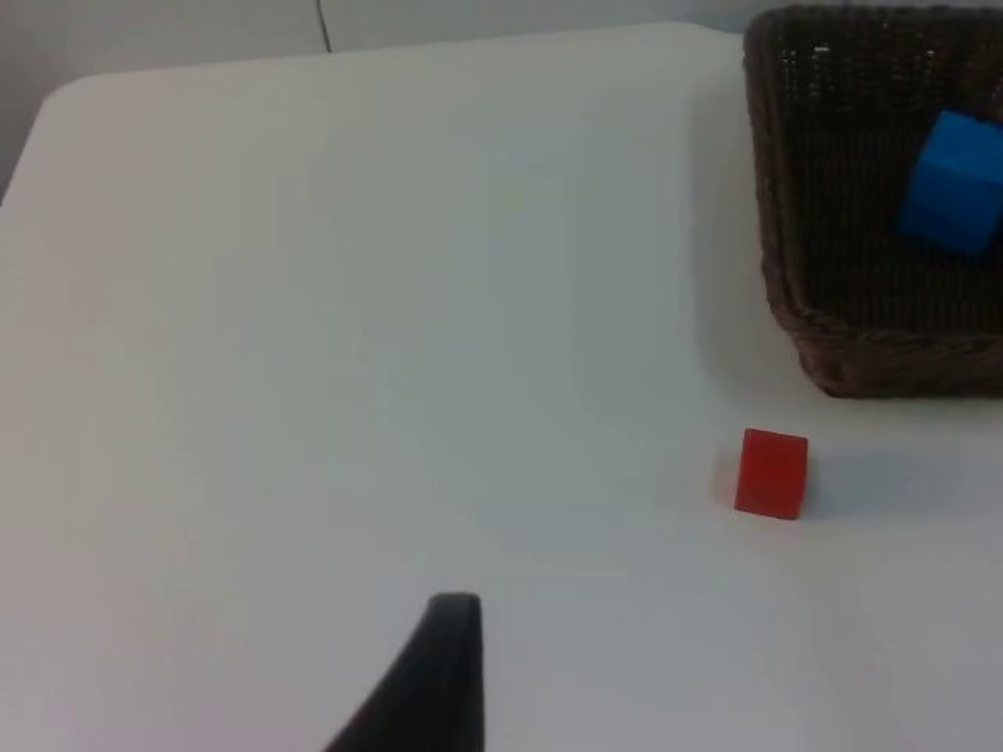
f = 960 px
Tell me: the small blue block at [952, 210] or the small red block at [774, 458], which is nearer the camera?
That's the small red block.
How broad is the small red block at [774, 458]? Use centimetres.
About 2.9 cm, judging by the image.
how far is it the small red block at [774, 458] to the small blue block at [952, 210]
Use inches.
I get 7.4 in.
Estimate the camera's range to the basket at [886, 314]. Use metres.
0.520 m or so.
